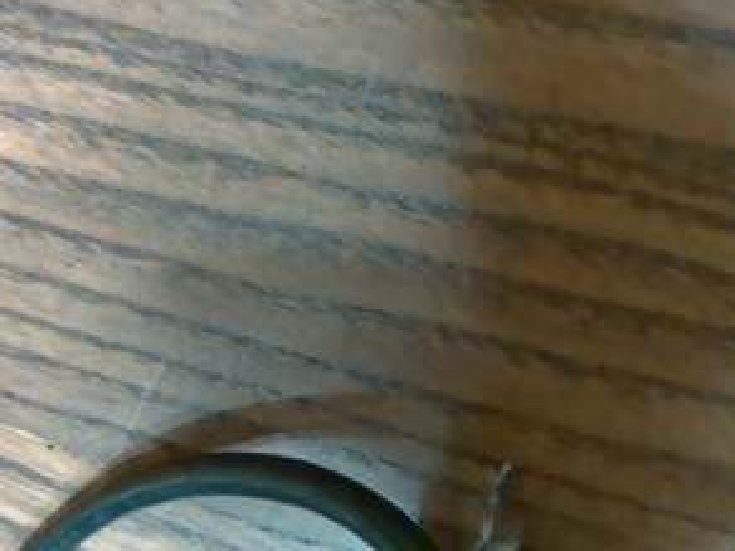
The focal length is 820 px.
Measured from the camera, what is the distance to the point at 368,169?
0.266 feet

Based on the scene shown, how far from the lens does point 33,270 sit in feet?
0.31

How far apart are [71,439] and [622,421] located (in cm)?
6.4

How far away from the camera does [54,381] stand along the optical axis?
99 mm

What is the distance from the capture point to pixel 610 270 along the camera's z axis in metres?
0.08

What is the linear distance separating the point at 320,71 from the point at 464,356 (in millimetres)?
31

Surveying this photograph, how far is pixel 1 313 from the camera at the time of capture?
0.319 ft

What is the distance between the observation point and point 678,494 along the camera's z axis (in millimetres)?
83

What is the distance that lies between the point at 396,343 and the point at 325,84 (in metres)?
0.03

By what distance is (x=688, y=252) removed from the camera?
75 millimetres

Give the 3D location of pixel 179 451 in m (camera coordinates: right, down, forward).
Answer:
(-0.021, 0.021, 0.098)

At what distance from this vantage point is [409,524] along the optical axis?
9.1cm

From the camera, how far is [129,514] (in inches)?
4.04

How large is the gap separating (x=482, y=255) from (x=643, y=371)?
2.0 cm

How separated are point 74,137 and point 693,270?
6.3 centimetres

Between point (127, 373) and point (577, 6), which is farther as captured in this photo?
point (127, 373)

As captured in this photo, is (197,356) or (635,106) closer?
(635,106)

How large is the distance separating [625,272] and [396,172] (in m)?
0.02

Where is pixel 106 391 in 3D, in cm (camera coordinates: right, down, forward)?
(-2.9, 1.3, 9.7)

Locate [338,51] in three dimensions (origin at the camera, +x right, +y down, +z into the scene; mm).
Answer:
(-2, -21, 78)
